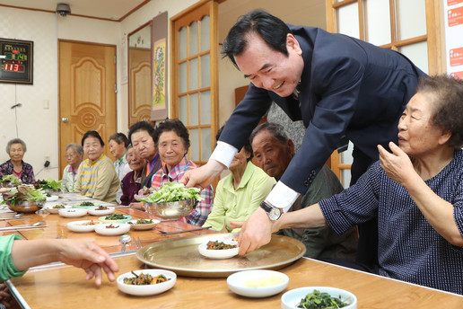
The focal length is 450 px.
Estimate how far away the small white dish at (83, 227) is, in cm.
181.9
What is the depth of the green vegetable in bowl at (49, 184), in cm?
351.1
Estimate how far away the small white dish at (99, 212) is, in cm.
232.0
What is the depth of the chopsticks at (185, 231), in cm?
177.1
